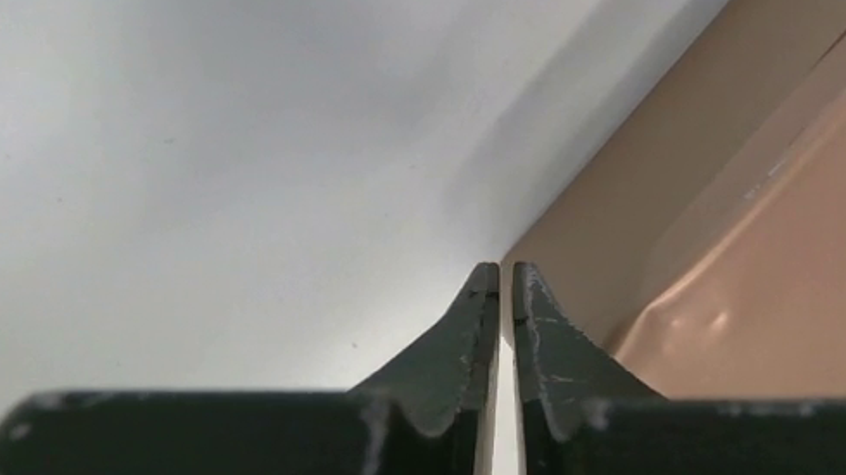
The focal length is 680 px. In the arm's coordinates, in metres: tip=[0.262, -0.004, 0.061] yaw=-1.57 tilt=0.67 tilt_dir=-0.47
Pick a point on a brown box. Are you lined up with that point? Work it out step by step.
Brown box: at (819, 216)
Where the gripper would land if lowered vertically: (444, 209)
Gap right in the image: about 0.071 m
Gap up in the image: about 0.011 m
Image right, in the arm's axes = (cos(yaw), sin(yaw)) = (cos(-1.57), sin(-1.57)) = (0.001, -1.000)
Image up, in the arm's axes = (-sin(yaw), cos(yaw)) = (1.000, 0.001)
Move = gap right * image right + gap up * image up = 0.071 * (0.001, -1.000) + 0.011 * (1.000, 0.001) = (0.011, -0.071) m
New position = tip + move = (0.262, -0.004) + (0.011, -0.071) = (0.273, -0.075) m
Length of the move = sqrt(0.011^2 + (-0.071)^2) = 0.072 m
Lined up (within 0.02 m)? 0.072 >= 0.02, so no
